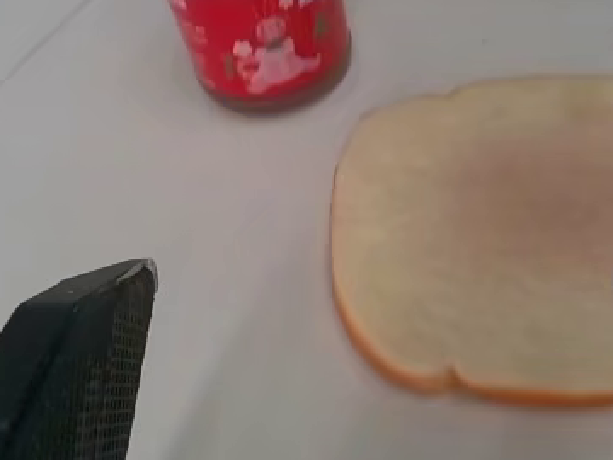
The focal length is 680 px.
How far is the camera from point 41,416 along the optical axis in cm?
6.6

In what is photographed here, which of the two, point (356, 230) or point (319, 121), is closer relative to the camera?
point (356, 230)

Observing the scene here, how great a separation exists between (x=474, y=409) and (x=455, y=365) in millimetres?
13

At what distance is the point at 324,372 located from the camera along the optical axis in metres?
0.18

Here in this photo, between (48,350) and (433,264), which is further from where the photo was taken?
(433,264)

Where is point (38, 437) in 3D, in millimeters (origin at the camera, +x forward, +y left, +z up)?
(65, 25, -20)

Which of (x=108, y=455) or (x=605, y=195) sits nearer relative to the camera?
(x=108, y=455)

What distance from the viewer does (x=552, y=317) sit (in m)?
0.16

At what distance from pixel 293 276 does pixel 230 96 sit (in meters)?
0.07

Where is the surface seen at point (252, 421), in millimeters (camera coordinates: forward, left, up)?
(173, 14, -49)

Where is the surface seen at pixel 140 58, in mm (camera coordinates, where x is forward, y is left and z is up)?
(273, 67, 69)

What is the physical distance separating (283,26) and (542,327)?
11.9 centimetres

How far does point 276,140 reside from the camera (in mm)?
232

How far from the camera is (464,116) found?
207 millimetres

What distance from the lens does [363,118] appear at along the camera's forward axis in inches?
8.49

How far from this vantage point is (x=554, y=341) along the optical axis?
161 mm

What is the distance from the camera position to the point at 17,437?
0.06m

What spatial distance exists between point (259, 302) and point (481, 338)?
0.209ft

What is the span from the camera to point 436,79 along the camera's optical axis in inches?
9.30

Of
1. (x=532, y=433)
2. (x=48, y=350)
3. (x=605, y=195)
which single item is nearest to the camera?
(x=48, y=350)

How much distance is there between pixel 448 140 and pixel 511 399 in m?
0.08

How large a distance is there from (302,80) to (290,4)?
0.03m

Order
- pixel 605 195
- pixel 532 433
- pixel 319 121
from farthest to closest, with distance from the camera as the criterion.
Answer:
pixel 319 121 → pixel 605 195 → pixel 532 433
